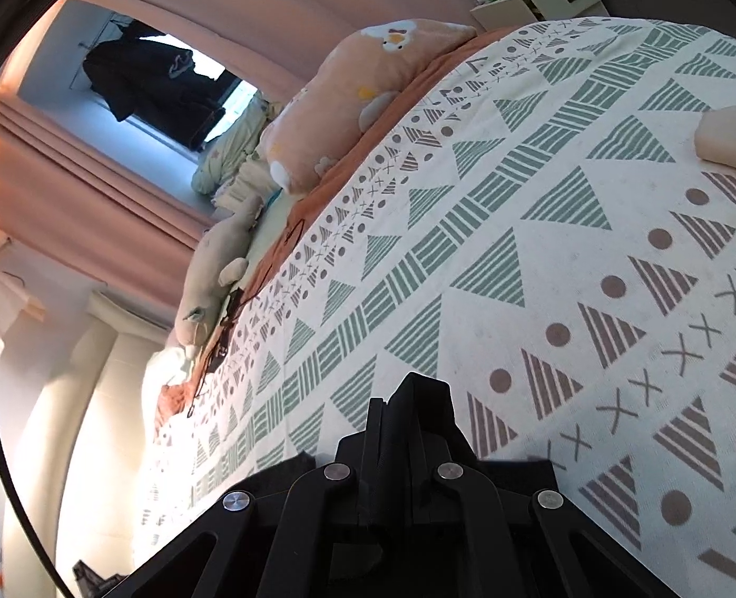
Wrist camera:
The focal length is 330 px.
| estimated depth of the surface at (334, 338) | 37.6 cm. |
| depth of the surface at (129, 173) | 112.6 cm. |
| measured distance the surface at (567, 73) to the surface at (563, 100) | 5.9 cm. |
| Distance (the surface at (129, 173), the surface at (137, 242)) | 36.4 cm. |
| the surface at (425, 214) observed depth | 35.0 cm. |
| depth gap the surface at (137, 242) vs the surface at (563, 100) | 108.1 cm. |
| the surface at (168, 344) z-depth | 140.3 cm. |
| the surface at (425, 214) to the surface at (334, 338) straight line | 17.6 cm. |
